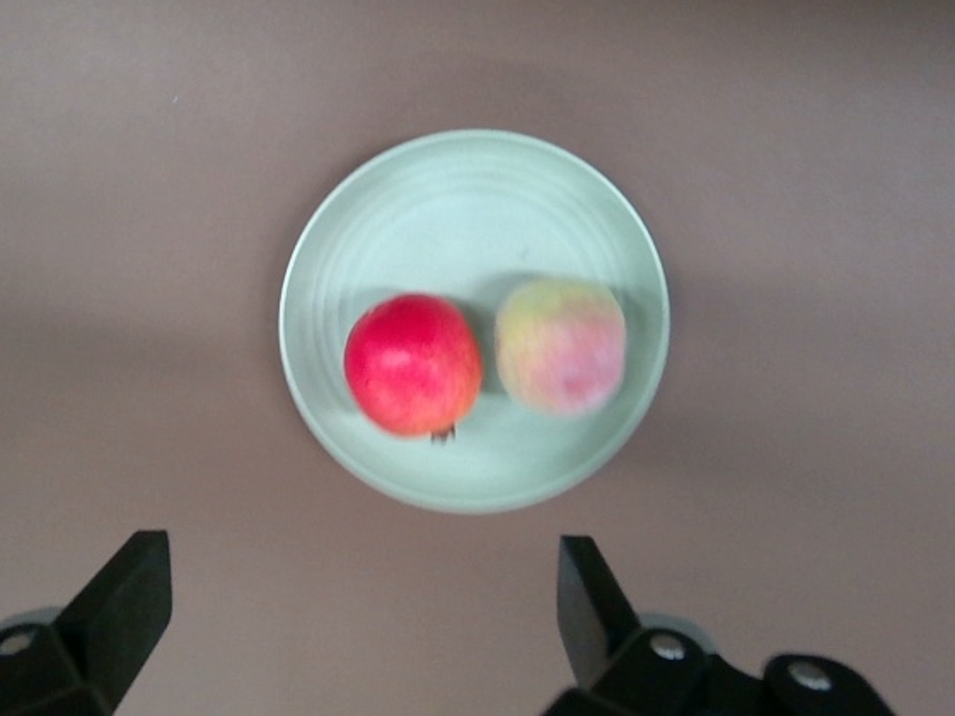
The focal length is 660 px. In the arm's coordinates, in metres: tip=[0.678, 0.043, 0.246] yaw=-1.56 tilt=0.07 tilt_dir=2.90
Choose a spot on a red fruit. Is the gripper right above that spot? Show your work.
Red fruit: pixel (411, 348)
Spot straight below the gripper: (394, 366)
Offset right in the image: about 0.009 m
Offset up in the image: about 0.009 m
Image right, in the arm's axes = (cos(yaw), sin(yaw)) = (cos(-1.56), sin(-1.56)) = (0.011, -1.000)
Image up, in the arm's axes = (-sin(yaw), cos(yaw)) = (1.000, 0.011)
Move = offset right * image right + offset up * image up = 0.009 * (0.011, -1.000) + 0.009 * (1.000, 0.011) = (0.009, -0.009) m
Target = tip + move = (0.678, 0.043) + (0.009, -0.009) = (0.687, 0.034) m
Distance to move = sqrt(0.009^2 + (-0.009)^2) = 0.013 m
Lined up (within 0.02 m)? 0.013 < 0.02, so yes
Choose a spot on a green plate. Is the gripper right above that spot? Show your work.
Green plate: pixel (456, 213)
Spot straight below the gripper: (394, 366)
Offset right in the image: about 0.035 m
Offset up in the image: about 0.073 m
Image right, in the arm's axes = (cos(yaw), sin(yaw)) = (cos(-1.56), sin(-1.56)) = (0.011, -1.000)
Image up, in the arm's axes = (-sin(yaw), cos(yaw)) = (1.000, 0.011)
Move = offset right * image right + offset up * image up = 0.035 * (0.011, -1.000) + 0.073 * (1.000, 0.011) = (0.073, -0.034) m
Target = tip + move = (0.678, 0.043) + (0.073, -0.034) = (0.751, 0.009) m
Distance to move = sqrt(0.073^2 + (-0.034)^2) = 0.081 m
Lined up (within 0.02 m)? 0.081 >= 0.02, so no
